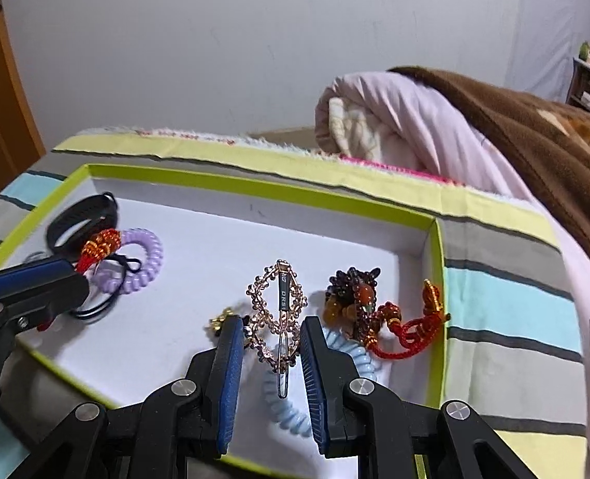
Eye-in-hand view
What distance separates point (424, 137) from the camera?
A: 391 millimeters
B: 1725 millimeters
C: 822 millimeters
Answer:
A
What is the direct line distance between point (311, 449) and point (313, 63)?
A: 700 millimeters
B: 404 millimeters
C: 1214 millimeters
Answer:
C
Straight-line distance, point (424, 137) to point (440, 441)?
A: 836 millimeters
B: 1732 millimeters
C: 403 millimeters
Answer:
C
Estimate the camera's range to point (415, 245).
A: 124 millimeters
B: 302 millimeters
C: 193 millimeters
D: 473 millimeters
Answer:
C
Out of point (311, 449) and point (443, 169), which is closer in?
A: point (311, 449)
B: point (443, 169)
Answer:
A
